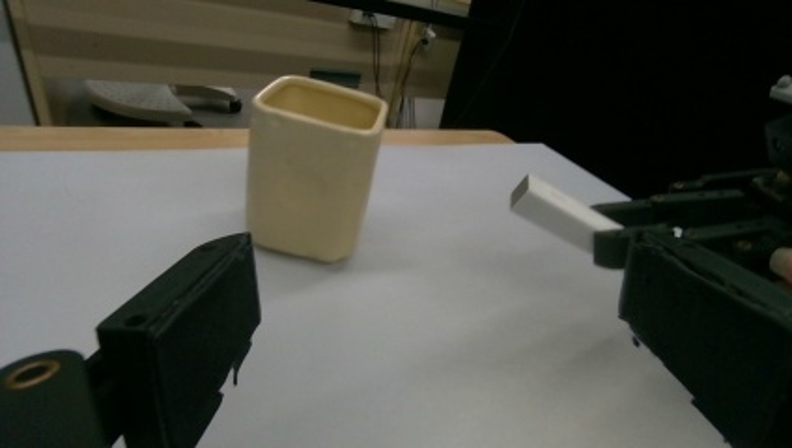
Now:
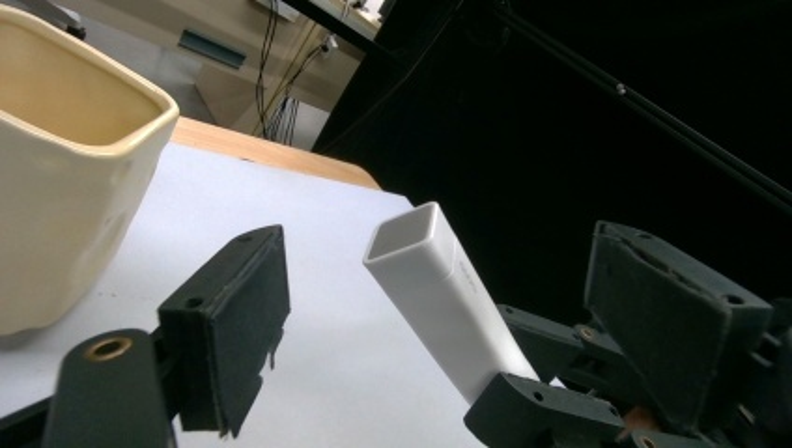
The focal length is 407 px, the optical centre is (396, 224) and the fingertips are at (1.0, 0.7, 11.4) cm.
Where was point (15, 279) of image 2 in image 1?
[338, 221]
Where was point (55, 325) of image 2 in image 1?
[351, 257]
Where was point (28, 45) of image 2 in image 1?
[299, 94]
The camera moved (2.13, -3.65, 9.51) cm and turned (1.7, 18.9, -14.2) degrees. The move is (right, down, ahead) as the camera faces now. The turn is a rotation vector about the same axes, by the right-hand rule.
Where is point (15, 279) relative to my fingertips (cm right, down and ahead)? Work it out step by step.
Same point in image 1: (338, 221)
Lens distortion: small
Without the rotation = (338, 221) rotated by (-1.7, -18.9, 14.2) degrees = (191, 200)
Shift in x = 191 - 15 = 176 px
Pixels from centre = 191 - 396 = -205 px
Depth = (focal length * move right - pixels from centre * move ahead) / shift = (407 * 2.13 - (-205) * 9.51) / 176 = (866.91 - (-1949.55)) / 176 = 2816.46 / 176 = 16.0 cm
Right of the camera = (x - centre x) * depth / focal length = (15 - 396) * 16.0 / 407 = -15.0 cm
Down from the camera = (y - centre y) * depth / focal length = (279 - 224) * 16.0 / 407 = 2.2 cm
From the fingertips = (right, down, depth) - fingertips = (-15.0, 2.2, 16.0) - (1.0, 0.7, 11.4) = (-16.0, 1.5, 4.6) cm
Between the fingers? no
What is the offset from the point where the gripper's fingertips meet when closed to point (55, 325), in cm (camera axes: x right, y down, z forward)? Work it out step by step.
Same point in image 1: (351, 257)
Lens distortion: small
Without the rotation = (351, 257) rotated by (-1.7, -18.9, 14.2) degrees = (196, 242)
Shift in x = 196 - 55 = 141 px
Pixels from centre = 196 - 396 = -200 px
Depth = (focal length * move right - pixels from centre * move ahead) / shift = (407 * 2.13 - (-200) * 9.51) / 141 = (866.91 - (-1902)) / 141 = 2768.91 / 141 = 19.6 cm
Right of the camera ≈ -16.6 cm
Down from the camera ≈ 5.0 cm
From the fingertips = (right, down, depth) - fingertips = (-16.6, 5.0, 19.6) - (1.0, 0.7, 11.4) = (-17.6, 4.3, 8.2) cm
Between the fingers? no
